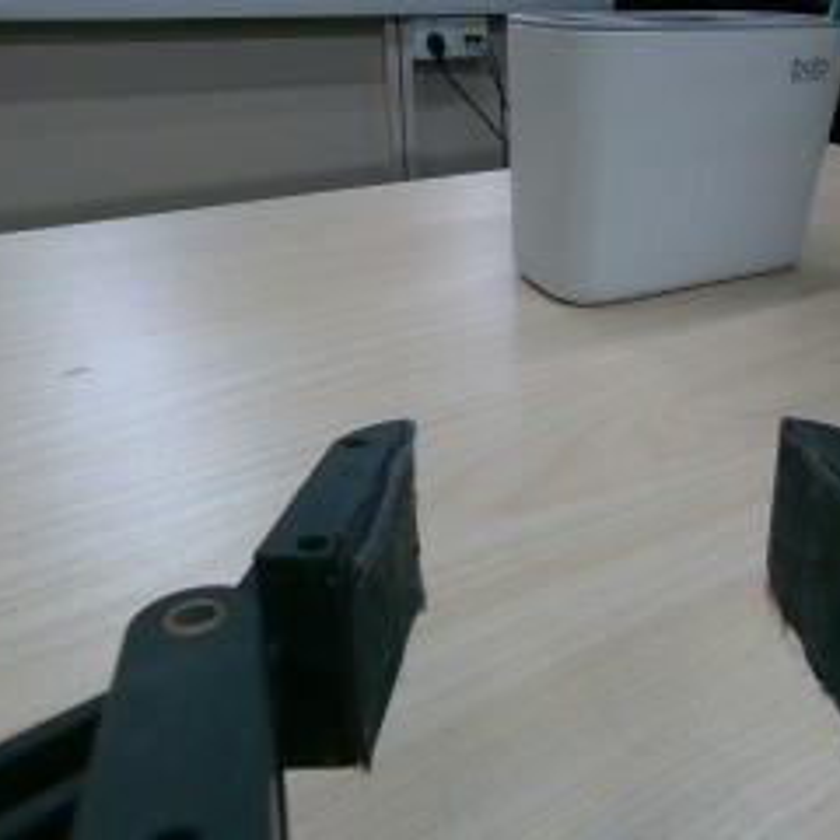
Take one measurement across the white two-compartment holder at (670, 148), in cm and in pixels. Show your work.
Physical size ≈ 14.5 cm
Edge pixels: (509, 159), (823, 148)
Apparent size = √((823 - 509)² + (159 - 148)²) = 314 px
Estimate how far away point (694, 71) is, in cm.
29.4
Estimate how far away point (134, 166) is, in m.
1.437
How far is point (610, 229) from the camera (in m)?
0.317
